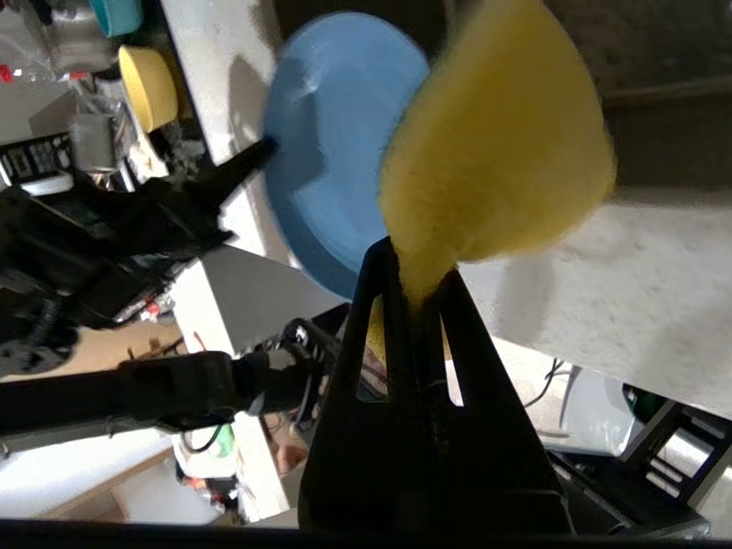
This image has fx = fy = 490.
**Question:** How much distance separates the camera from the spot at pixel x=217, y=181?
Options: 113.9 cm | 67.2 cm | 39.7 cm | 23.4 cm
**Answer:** 39.7 cm

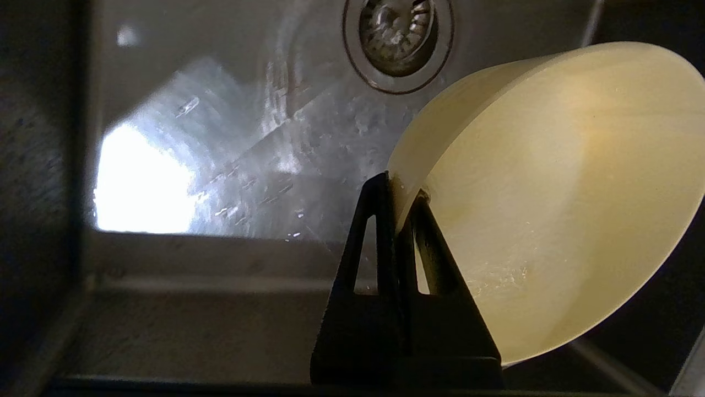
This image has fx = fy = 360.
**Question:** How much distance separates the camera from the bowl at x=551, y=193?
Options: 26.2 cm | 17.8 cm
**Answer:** 17.8 cm

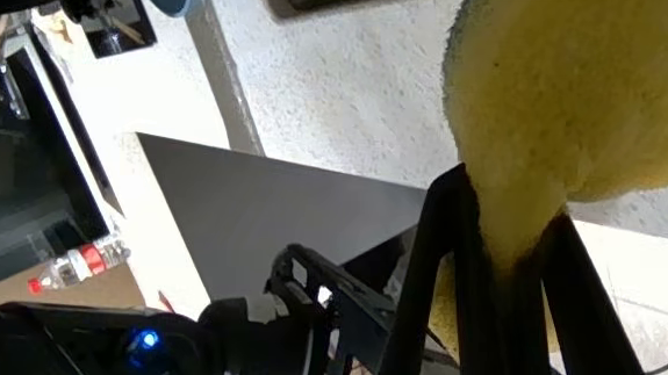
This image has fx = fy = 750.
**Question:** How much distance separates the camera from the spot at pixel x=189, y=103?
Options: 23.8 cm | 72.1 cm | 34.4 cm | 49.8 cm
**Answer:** 72.1 cm

